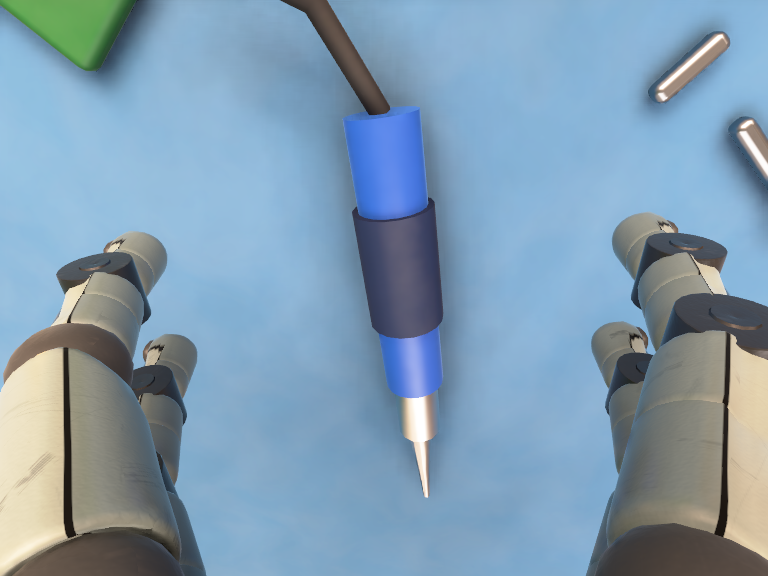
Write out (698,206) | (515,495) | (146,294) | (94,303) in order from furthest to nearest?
(515,495), (698,206), (146,294), (94,303)

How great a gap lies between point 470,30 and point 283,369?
17.8 cm

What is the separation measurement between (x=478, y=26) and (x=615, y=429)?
0.459 ft

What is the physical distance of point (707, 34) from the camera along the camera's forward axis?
15.5cm

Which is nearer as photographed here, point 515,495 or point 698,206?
point 698,206

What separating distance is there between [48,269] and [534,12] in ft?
0.775

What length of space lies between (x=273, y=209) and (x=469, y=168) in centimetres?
8.6

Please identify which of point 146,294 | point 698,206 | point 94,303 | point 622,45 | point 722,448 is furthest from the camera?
point 698,206

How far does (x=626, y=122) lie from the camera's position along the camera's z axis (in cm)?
16.9

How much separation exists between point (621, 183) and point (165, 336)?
0.187 m

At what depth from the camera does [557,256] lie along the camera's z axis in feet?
0.647

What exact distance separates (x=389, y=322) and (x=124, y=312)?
0.105 m

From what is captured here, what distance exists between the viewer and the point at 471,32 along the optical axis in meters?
0.155

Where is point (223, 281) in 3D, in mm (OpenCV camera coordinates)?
(-77, -3, 206)

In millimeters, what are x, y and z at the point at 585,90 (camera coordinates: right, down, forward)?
(77, -75, 164)

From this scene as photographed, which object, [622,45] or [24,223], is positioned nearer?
[622,45]

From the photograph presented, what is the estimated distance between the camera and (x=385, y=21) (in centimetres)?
15.4

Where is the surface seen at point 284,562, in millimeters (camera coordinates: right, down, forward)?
(-74, 204, 319)

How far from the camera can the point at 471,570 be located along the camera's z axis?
32.1 cm

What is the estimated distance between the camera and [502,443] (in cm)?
25.6

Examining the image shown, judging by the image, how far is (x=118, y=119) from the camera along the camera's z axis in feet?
0.561

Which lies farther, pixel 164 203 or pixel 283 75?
pixel 164 203

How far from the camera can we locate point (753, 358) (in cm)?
6.5
